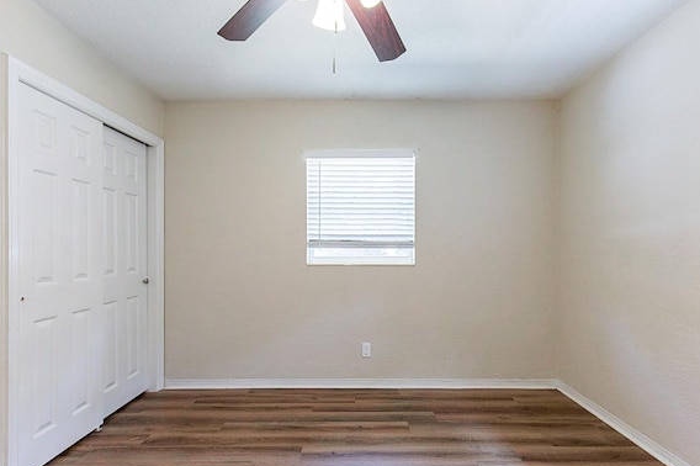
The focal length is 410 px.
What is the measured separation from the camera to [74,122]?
98.7 inches

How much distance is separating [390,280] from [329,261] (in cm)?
55

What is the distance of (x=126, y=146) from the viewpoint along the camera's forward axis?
315cm

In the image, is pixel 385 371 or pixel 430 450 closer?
pixel 430 450

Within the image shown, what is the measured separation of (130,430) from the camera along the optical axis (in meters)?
2.70

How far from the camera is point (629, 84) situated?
8.62ft

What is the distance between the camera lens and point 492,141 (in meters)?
3.52

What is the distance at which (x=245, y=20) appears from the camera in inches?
66.0

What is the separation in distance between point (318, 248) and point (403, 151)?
1117 millimetres

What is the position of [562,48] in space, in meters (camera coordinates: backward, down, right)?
(-2.63, -1.18, 1.36)

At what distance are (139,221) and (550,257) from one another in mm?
3452

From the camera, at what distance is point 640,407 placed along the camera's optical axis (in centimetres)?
246

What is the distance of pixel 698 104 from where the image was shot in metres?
2.10

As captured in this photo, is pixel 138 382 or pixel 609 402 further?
pixel 138 382

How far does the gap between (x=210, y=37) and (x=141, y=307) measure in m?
2.16

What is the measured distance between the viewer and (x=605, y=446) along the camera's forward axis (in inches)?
95.9

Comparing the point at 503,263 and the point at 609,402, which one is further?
the point at 503,263

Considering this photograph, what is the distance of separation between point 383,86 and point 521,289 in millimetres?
2043

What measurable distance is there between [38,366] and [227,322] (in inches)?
57.0

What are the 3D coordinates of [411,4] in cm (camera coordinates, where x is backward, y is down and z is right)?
(-213, -118, 32)

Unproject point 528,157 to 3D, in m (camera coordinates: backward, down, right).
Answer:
(-3.52, -0.65, 1.53)
